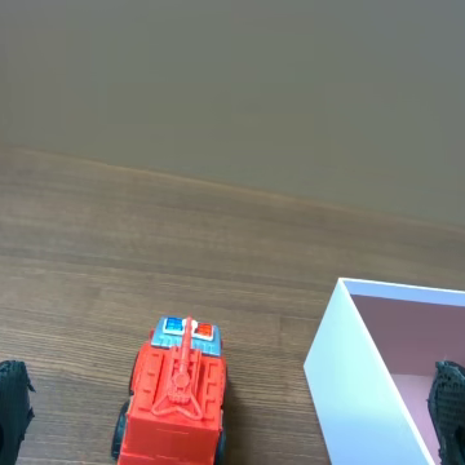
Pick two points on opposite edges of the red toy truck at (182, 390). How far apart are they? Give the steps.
True size ≈ 4.8 cm
Opposite edges: (129, 390), (224, 390)
Size in pixels = 224 - 129 = 95 px
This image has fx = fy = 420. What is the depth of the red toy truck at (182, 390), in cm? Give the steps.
Depth = focal length * true size / size in pixels = 420 * 4.8 / 95 = 21.2 cm
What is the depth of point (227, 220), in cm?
52.8
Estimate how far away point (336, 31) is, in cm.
52.0
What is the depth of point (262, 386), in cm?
31.2
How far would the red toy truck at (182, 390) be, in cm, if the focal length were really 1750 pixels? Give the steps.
Depth = focal length * true size / size in pixels = 1750 * 4.8 / 95 = 88.4 cm
